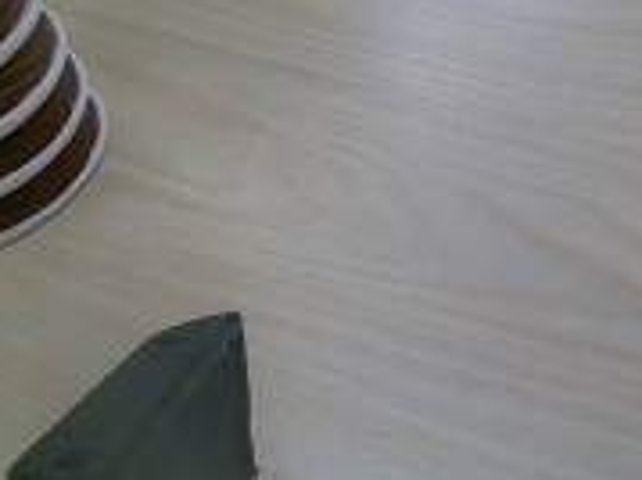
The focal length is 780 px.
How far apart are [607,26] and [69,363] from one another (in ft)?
0.638

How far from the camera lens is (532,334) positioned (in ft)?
0.584

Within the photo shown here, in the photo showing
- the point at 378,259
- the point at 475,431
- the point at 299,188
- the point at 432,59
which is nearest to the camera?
the point at 475,431

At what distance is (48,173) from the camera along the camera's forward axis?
0.777 feet

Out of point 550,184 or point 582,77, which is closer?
point 550,184

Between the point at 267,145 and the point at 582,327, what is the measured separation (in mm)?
114

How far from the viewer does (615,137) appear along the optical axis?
0.218 meters

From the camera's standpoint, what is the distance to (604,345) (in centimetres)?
17.2

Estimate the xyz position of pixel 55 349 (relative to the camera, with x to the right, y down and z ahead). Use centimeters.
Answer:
(-6.4, 2.8, 20.5)

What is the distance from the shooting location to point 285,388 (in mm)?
183

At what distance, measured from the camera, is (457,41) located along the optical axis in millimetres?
265

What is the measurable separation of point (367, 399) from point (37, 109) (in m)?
0.123

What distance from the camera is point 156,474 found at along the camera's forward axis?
0.076 meters

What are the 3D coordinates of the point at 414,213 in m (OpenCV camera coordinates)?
(0.026, -0.007, 0.213)

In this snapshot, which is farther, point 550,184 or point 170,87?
point 170,87

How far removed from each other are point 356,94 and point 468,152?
4.6 cm

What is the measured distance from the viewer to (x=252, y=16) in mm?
297

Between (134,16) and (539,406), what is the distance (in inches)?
8.67

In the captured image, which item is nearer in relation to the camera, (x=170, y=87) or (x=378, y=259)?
(x=378, y=259)

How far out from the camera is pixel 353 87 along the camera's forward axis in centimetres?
25.7

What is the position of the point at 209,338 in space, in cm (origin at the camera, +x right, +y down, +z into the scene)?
(-1.3, 1.2, 9.5)

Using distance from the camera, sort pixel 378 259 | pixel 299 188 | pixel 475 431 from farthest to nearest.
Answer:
1. pixel 299 188
2. pixel 378 259
3. pixel 475 431

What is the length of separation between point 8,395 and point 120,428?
0.445 ft
